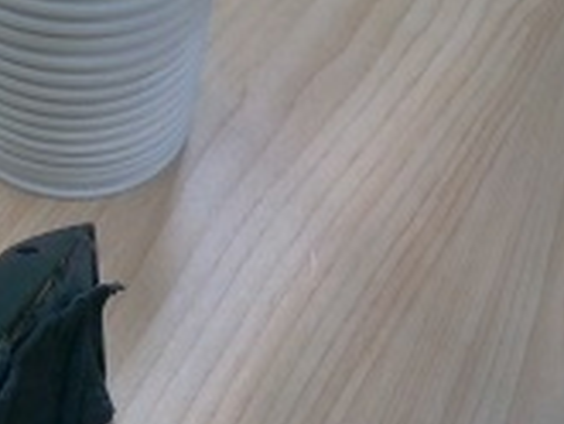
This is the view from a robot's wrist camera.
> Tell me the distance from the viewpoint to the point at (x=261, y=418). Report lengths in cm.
Roughly 19.1 cm from the viewpoint.
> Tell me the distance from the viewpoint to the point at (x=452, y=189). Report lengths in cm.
Roughly 24.7 cm from the viewpoint.
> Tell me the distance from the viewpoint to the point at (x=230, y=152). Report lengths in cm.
Roughly 23.5 cm from the viewpoint.
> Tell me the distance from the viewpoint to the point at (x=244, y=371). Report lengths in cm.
Roughly 19.7 cm from the viewpoint.
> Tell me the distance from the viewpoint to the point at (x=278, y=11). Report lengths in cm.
Roughly 27.5 cm from the viewpoint.
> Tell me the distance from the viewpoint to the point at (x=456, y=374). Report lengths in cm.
Roughly 21.0 cm from the viewpoint.
